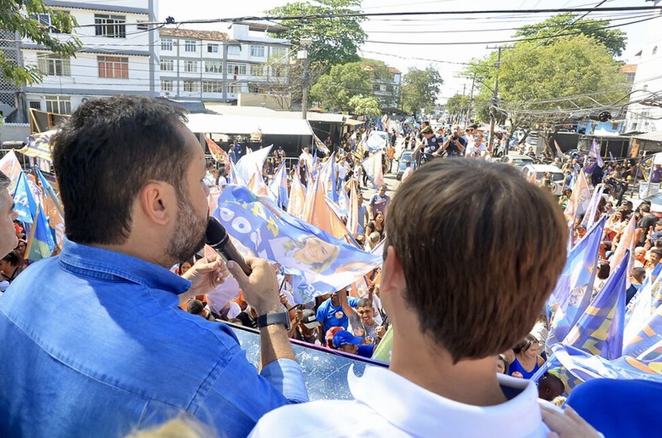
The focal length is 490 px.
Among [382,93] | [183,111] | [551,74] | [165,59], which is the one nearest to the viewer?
[183,111]

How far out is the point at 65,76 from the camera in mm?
30759

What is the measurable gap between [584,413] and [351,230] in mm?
7925

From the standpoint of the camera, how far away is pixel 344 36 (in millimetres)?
49398

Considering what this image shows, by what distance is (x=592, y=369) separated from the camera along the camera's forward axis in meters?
2.81

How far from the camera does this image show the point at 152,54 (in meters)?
33.3

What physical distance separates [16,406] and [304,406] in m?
0.79

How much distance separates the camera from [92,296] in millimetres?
1180

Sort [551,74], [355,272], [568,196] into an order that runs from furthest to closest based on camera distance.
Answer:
[551,74]
[568,196]
[355,272]

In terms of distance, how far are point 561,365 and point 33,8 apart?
542 cm

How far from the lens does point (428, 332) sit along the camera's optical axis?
2.84 ft

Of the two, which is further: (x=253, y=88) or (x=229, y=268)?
(x=253, y=88)

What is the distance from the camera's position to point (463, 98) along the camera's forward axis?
66.1 m

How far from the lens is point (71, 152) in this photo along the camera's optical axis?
4.24 feet

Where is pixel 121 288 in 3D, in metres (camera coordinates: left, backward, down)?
(0.51, -1.20, 0.17)

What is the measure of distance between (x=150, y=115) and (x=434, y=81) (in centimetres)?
8253

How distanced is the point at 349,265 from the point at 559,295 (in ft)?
6.71

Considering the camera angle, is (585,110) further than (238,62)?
No

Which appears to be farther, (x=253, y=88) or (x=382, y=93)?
(x=382, y=93)

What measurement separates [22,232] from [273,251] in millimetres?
5184

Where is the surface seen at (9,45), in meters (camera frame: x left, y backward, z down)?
(17.48, -26.58, -9.47)

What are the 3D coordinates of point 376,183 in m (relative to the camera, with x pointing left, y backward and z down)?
(-1.43, -15.46, -1.11)

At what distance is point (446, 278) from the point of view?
0.81m
